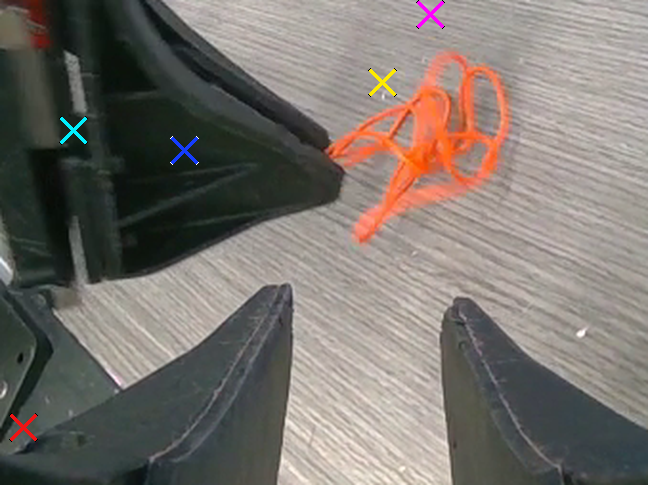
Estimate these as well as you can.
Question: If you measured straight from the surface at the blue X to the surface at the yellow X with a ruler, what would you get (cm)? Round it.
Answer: 12

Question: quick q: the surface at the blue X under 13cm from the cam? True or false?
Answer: false

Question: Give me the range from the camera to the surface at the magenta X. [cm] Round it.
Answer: 29

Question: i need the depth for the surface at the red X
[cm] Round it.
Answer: 41

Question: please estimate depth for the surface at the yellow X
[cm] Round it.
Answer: 30

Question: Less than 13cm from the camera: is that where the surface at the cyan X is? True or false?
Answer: false

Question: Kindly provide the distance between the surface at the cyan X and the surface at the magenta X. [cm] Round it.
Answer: 16

